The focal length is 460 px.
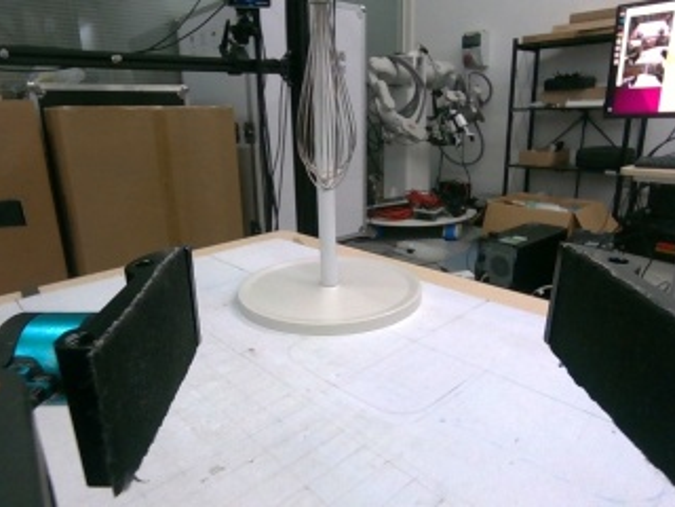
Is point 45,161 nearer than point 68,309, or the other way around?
point 68,309

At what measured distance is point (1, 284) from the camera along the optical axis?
5.601 ft

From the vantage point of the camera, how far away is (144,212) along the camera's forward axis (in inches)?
77.00

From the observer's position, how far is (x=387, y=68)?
9.941ft

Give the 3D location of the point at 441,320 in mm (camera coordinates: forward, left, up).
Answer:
(463, -104, -67)

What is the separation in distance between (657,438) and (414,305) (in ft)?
1.354

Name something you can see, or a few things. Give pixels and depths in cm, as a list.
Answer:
- whisk [328, 89]: 45.6 cm

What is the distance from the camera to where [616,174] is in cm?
276.5

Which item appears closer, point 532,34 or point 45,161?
point 45,161

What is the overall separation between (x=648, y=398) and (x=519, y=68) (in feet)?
12.153

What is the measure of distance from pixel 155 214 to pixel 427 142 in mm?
2030

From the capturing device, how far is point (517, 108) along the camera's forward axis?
123.25 inches

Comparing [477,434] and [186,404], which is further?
[186,404]

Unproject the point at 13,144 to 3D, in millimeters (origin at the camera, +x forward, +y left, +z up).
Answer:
(1656, 1203, 404)

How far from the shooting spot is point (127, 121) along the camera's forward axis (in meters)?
1.843

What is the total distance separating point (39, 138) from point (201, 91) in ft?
3.633

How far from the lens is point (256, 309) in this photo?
0.473 m

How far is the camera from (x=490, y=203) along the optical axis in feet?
9.206
